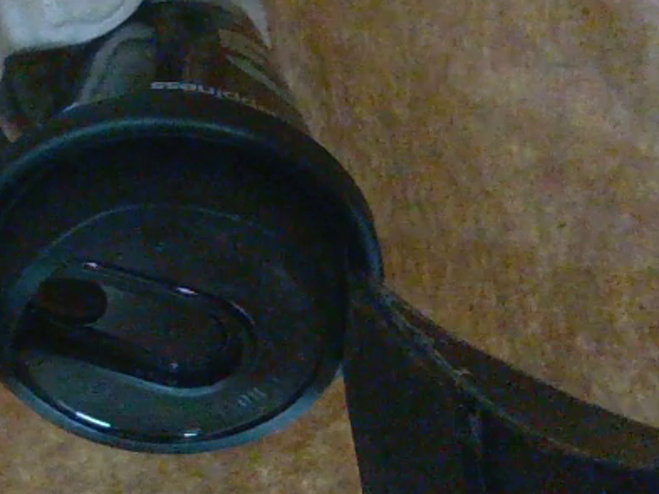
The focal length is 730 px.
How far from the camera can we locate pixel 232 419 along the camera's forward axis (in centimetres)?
15.4

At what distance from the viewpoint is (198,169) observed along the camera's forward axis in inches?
5.28

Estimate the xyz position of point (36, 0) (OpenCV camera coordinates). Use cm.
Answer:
(-8.3, -7.0, 19.0)

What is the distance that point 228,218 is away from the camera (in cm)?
13.4

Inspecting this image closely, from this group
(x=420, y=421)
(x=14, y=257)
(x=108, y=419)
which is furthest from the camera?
(x=108, y=419)

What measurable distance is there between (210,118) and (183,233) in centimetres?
2.2

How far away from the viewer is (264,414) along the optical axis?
0.153 metres

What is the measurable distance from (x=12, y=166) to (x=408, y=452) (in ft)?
0.280

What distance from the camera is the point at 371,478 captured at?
0.133 meters

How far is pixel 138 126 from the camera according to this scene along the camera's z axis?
0.127m

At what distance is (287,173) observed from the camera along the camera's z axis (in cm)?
13.9

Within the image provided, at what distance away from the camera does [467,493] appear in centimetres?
9.2

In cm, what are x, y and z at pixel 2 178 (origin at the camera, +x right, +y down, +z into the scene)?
(-6.2, -1.3, 13.0)

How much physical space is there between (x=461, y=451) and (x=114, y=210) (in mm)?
72

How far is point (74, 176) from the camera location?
0.130 m

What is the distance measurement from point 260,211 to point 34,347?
0.052m

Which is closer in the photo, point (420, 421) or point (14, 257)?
point (420, 421)

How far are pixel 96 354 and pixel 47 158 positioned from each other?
4.1cm

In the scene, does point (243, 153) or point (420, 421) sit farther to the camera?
point (243, 153)

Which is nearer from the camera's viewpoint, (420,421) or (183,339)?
(420,421)

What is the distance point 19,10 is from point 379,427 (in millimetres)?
151

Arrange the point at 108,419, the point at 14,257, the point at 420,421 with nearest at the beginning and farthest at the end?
1. the point at 420,421
2. the point at 14,257
3. the point at 108,419

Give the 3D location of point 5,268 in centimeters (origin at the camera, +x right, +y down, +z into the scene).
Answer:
(-6.2, 0.5, 13.1)
